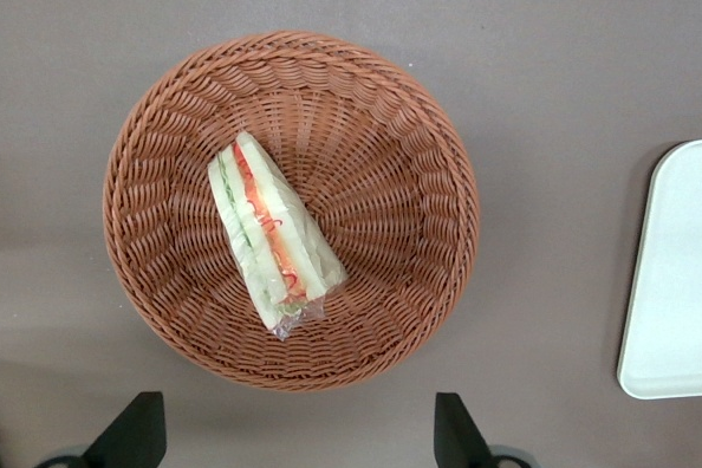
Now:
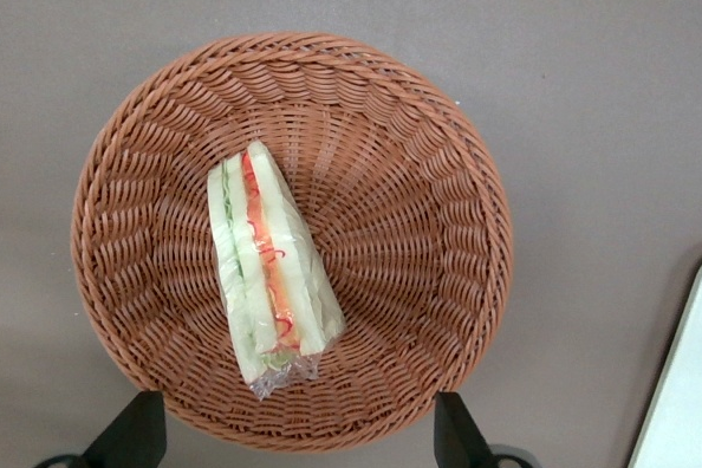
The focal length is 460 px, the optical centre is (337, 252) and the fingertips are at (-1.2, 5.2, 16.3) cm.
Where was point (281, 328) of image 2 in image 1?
[289, 282]
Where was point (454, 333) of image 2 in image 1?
[441, 266]
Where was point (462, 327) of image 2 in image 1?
[446, 260]
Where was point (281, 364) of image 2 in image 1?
[294, 311]
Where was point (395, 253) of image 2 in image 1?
[379, 206]
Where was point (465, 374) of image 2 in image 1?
[454, 299]
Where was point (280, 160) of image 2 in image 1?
[266, 144]
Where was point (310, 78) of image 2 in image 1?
[277, 70]
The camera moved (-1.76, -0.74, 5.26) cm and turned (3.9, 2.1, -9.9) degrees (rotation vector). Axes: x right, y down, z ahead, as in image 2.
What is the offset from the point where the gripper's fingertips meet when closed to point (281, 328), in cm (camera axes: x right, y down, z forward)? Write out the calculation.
Same point in image 1: (289, 282)
Lens distortion: small
With the camera's turn undone = (289, 282) rotated by (-3.9, -2.1, 9.9) degrees = (264, 303)
Parallax in y = 303 - 328 = -25 px
Pixels from centre = 303 - 252 = 51 px
Depth = (focal length * move down - pixels from centre * move ahead) / parallax = (460 * (-0.74) - 51 * 5.26) / (-25) = (-340.4 - 268.26) / (-25) = -608.66 / (-25) = 24.3 cm
Right of the camera = (x - centre x) * depth / focal length = (281 - 337) * 24.3 / 460 = -3.0 cm
Down from the camera = (y - centre y) * depth / focal length = (328 - 252) * 24.3 / 460 = 4.0 cm
Offset = (right, down, depth) - fingertips = (-3.0, 4.0, 24.3) - (-1.2, 5.2, 16.3) = (-1.8, -1.2, 8.0) cm
If I closed now, would that point be between the fingertips? no
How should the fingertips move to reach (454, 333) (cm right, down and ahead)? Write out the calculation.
Same point in image 1: (441, 266)
Lens distortion: small
With the camera's turn undone = (441, 266) rotated by (-3.9, -2.1, 9.9) degrees = (417, 313)
Parallax in x = 417 - 454 = -37 px
Pixels from centre = 417 - 337 = 80 px
Depth = (focal length * move right - pixels from centre * move ahead) / parallax = (460 * (-1.76) - 80 * 5.26) / (-37) = (-809.6 - 420.8) / (-37) = -1230.4 / (-37) = 33.3 cm
Right of the camera = (x - centre x) * depth / focal length = (454 - 337) * 33.3 / 460 = 8.5 cm
Down from the camera = (y - centre y) * depth / focal length = (333 - 252) * 33.3 / 460 = 5.9 cm
Offset = (right, down, depth) - fingertips = (8.5, 5.9, 33.3) - (-1.2, 5.2, 16.3) = (9.7, 0.7, 17.0) cm
If I closed now, would that point be between the fingertips? no
